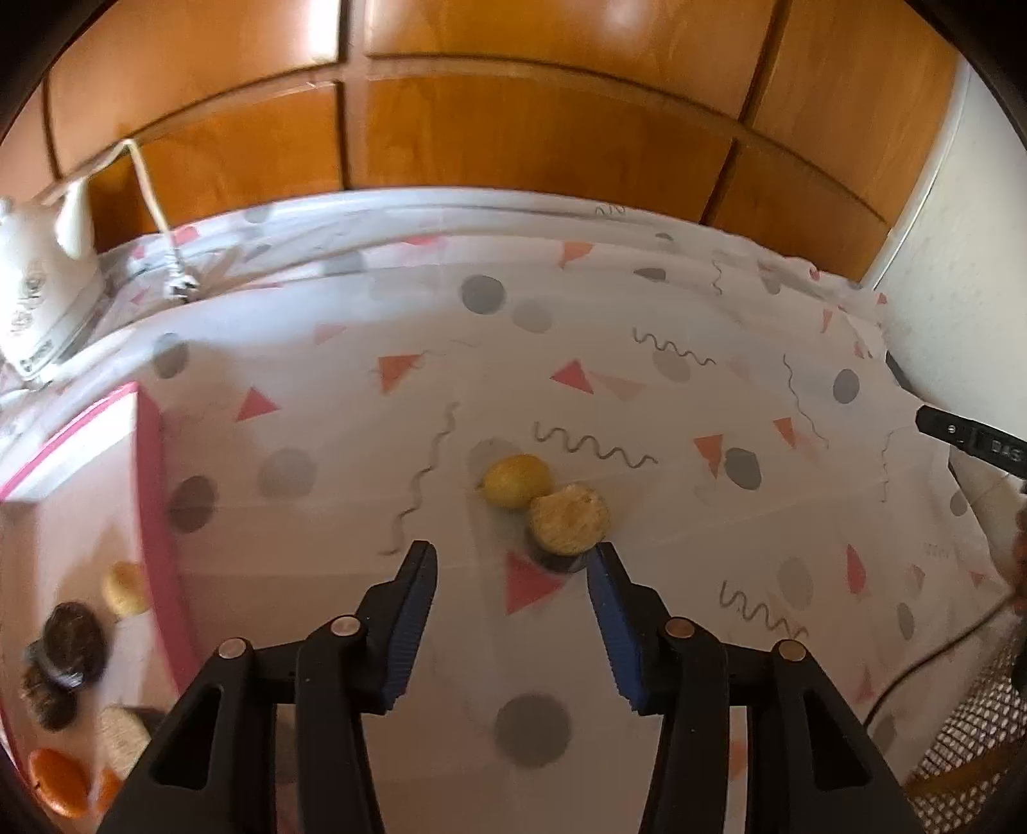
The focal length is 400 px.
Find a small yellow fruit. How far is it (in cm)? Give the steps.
Location: (517, 482)
Edge pixels: (487, 502), (544, 462)
Size in the image = sqrt((544 - 487)^2 + (502 - 462)^2) = 70 px
Physical size ≈ 3.0 cm
Distance = focal length * physical size / size in the image = 400 * 3.0 / 70 = 17.1 cm
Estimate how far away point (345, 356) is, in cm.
21.2
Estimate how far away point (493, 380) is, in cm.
21.8
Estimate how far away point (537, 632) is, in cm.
14.6
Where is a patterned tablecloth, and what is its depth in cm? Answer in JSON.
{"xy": [642, 398], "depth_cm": 22.9}
